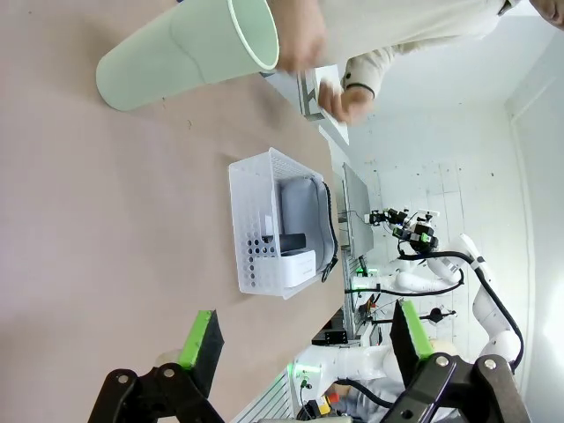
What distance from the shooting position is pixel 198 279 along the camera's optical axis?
377mm

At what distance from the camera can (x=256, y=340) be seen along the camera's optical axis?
0.489 metres

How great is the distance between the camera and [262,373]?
490 mm

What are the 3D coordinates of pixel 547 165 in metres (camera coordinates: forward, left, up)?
(2.237, -2.503, 0.481)

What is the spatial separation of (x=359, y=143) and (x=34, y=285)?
358.8 centimetres

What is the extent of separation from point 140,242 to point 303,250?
31.1cm

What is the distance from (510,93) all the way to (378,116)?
153.9 cm

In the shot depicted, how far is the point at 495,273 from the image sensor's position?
2842 mm

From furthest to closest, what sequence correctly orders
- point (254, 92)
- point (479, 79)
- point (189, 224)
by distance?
1. point (479, 79)
2. point (254, 92)
3. point (189, 224)

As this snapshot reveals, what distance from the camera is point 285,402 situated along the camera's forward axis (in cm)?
85.4

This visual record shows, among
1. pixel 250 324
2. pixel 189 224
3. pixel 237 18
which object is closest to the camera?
pixel 237 18

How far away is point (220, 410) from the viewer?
36.9 cm

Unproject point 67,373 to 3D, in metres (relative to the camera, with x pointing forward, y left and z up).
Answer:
(0.192, 0.172, -0.126)

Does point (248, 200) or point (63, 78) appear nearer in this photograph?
point (63, 78)

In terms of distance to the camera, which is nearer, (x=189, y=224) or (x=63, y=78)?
(x=63, y=78)

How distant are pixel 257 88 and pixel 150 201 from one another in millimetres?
388

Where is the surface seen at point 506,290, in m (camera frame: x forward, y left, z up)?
(2.785, -2.415, -0.798)

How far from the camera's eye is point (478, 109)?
2899mm

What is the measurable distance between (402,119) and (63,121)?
3562mm

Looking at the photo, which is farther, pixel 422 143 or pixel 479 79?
pixel 422 143

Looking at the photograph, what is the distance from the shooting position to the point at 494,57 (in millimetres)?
2018

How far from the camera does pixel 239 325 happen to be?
1.471 ft

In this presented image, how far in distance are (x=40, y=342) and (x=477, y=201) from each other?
11.710 feet
